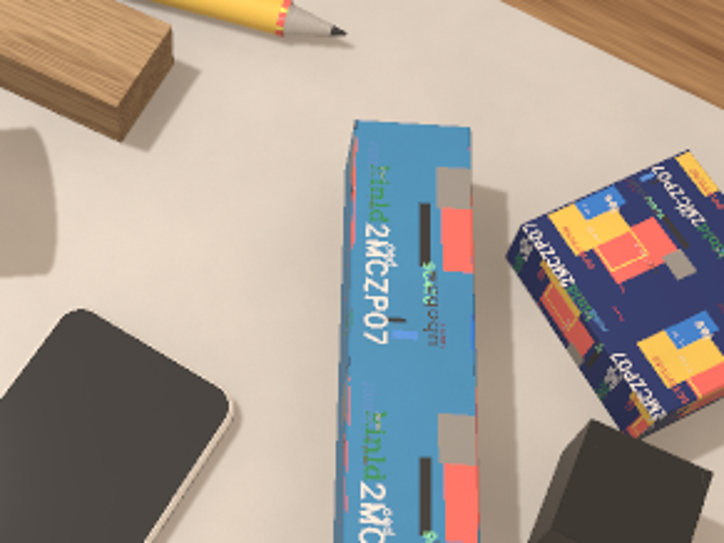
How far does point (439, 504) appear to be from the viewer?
15.40 inches

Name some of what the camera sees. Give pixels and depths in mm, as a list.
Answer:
- block [620,514]: 398 mm
- box [406,399]: 406 mm

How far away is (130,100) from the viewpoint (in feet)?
1.541

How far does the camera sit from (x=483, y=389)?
17.82 inches

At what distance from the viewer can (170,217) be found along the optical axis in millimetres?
469

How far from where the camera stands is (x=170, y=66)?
498 mm

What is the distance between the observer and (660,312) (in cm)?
44.3
